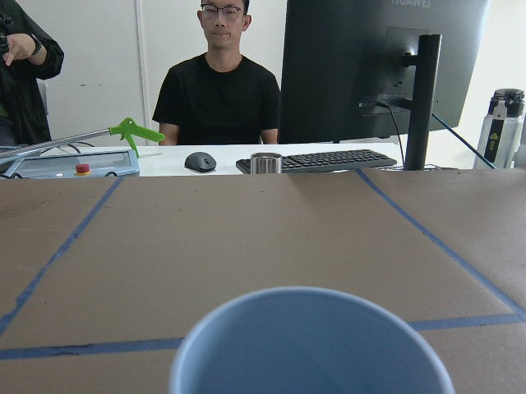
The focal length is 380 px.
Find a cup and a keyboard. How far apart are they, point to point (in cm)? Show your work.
Cup: pixel (264, 163), depth ≈ 68.3 cm
Keyboard: pixel (325, 162), depth ≈ 104.7 cm
Difference across the image ≈ 17.4 cm
Depth difference = 104.7 - 68.3 = 36.4 cm
Distance = √(difference across the image² + depth difference²) = √(17.4² + 36.4²) = 40.3 cm
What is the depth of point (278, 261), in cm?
37.4
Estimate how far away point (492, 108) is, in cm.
76.6
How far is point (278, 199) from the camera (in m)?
0.535
